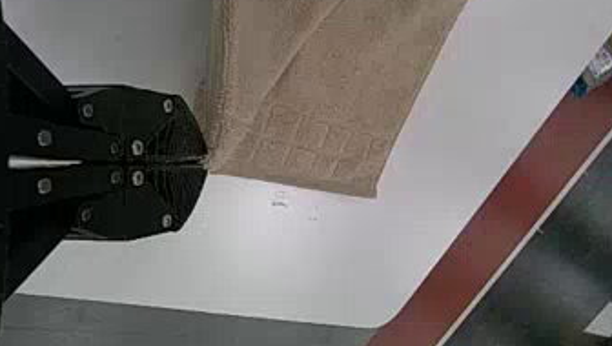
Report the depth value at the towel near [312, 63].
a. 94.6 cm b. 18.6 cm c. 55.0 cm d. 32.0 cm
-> d.
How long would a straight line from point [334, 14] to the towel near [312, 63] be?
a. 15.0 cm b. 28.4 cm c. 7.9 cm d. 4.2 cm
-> d.
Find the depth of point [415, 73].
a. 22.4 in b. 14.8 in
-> b.
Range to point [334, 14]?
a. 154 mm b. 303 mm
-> b.
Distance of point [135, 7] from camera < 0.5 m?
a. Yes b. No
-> a.
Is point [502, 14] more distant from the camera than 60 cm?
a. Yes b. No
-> b.
